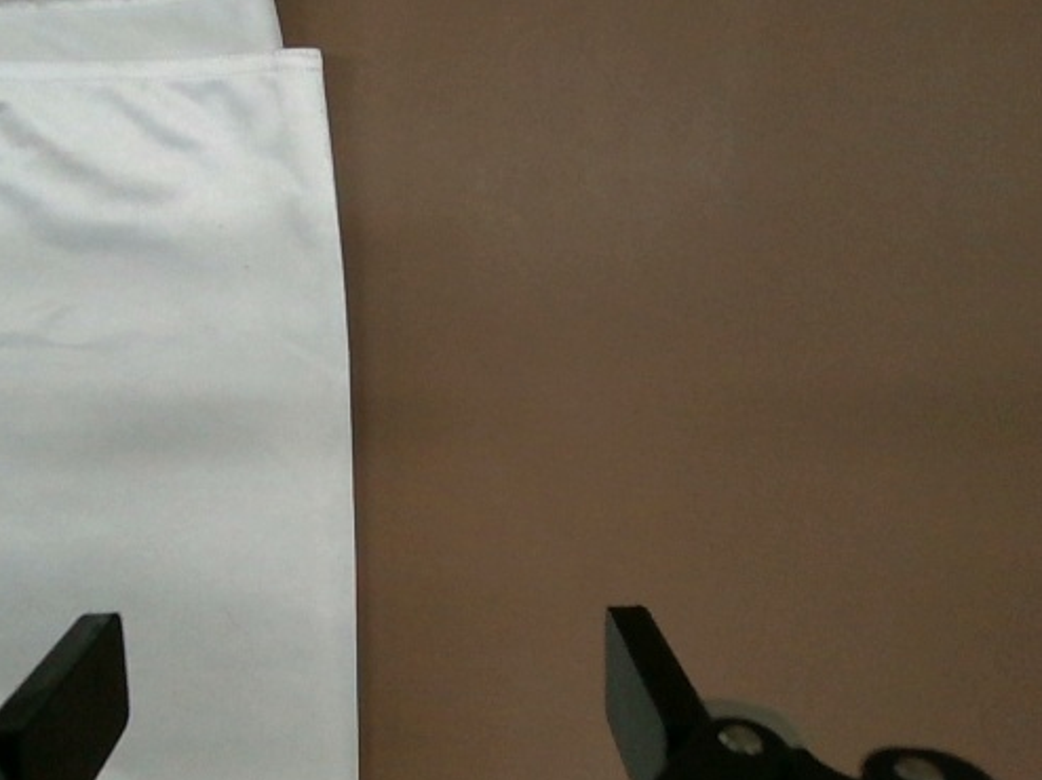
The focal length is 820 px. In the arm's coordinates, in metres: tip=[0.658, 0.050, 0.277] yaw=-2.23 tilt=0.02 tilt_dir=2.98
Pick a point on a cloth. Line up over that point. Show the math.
Cloth: pixel (45, 329)
Where the gripper would land: (393, 368)
Error right in the picture ≈ -0.183 m
Error up in the picture ≈ 0.024 m
Picture right, in the arm's axes = (cos(yaw), sin(yaw)) = (cos(-2.23), sin(-2.23)) = (-0.612, -0.790)
Picture up, in the arm's axes = (-sin(yaw), cos(yaw)) = (0.790, -0.612)
Move = error right × picture right + error up × picture up = -0.183 × (-0.612, -0.790) + 0.024 × (0.790, -0.612) = (0.131, 0.130) m
New position = tip + move = (0.658, 0.050) + (0.131, 0.130) = (0.789, 0.180) m
Length of the move = √(0.131² + 0.130²) = 0.185 m
Lined up already (within 0.02 m)? 0.185 ≥ 0.02, so no
